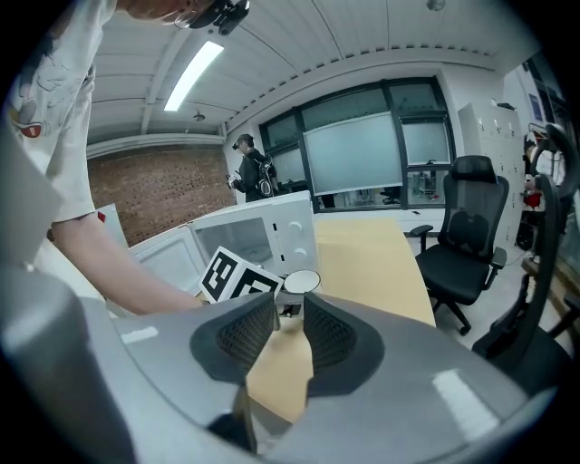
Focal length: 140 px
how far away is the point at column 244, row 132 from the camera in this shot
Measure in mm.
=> Its depth is about 2495 millimeters.
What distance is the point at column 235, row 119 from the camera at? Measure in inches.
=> 92.5 inches from the camera.
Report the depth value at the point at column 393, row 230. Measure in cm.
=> The camera is 58.3 centimeters from the point at column 393, row 230.
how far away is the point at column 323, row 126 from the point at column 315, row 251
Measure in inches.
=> ~100.3 inches
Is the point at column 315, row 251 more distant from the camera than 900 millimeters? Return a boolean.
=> False
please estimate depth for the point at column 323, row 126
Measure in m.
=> 2.027 meters.
